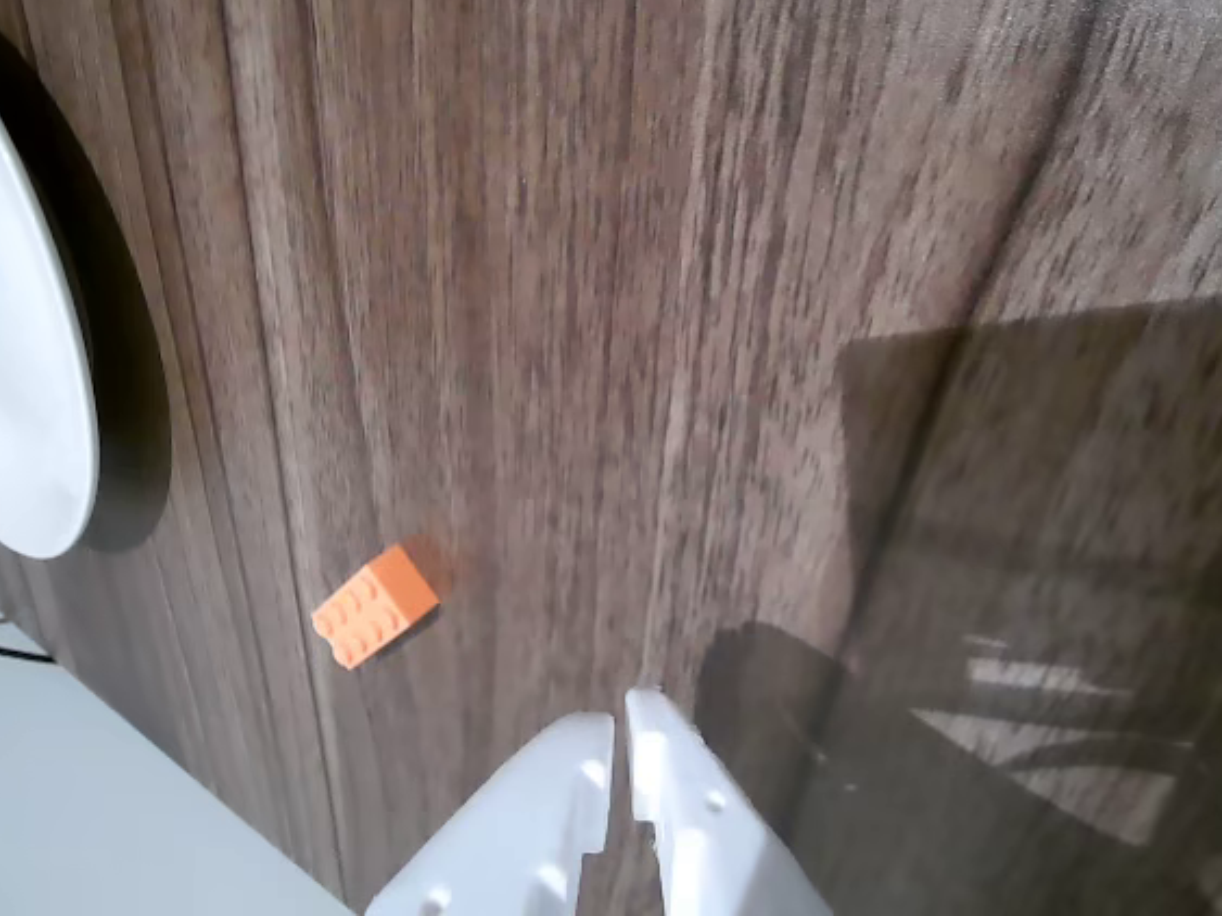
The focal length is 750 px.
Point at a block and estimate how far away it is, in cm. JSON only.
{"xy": [385, 595], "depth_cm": 17.1}
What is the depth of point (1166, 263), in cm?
7.9
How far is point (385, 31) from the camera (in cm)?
13.0
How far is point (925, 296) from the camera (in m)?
0.094
